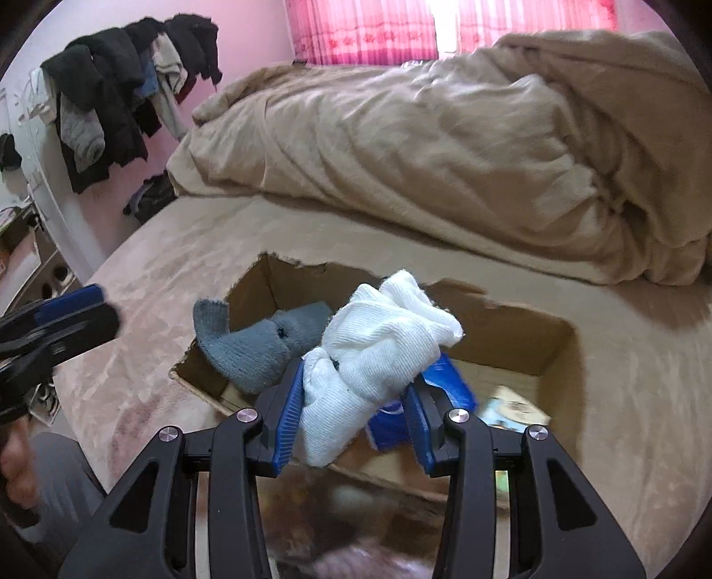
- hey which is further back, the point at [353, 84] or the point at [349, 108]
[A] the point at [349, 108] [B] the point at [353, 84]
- B
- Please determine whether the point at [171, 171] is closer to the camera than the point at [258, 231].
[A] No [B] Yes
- A
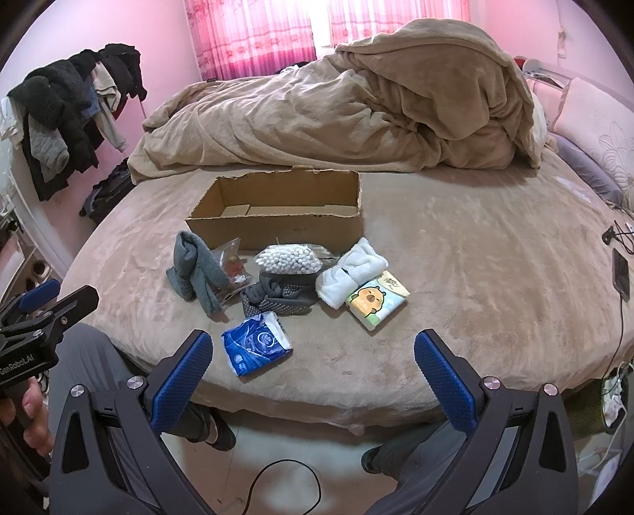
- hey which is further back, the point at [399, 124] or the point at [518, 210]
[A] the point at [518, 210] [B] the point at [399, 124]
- B
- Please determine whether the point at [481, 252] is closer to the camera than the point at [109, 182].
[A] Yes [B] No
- A
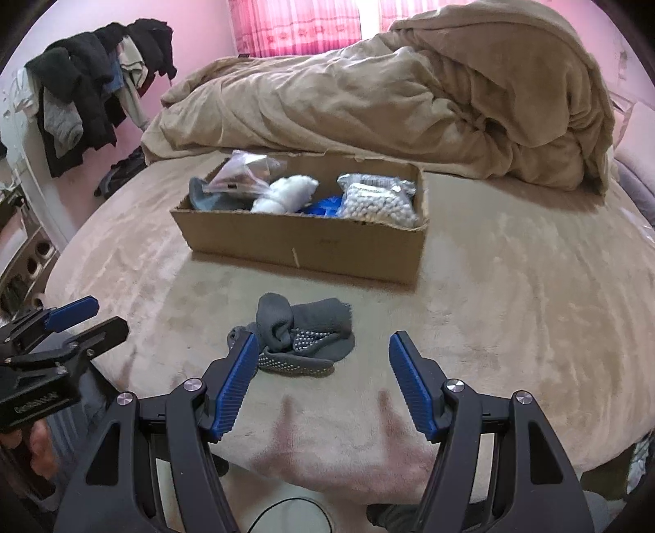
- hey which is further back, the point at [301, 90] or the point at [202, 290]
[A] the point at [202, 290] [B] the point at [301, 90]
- B
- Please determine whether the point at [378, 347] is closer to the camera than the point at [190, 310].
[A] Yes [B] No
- A
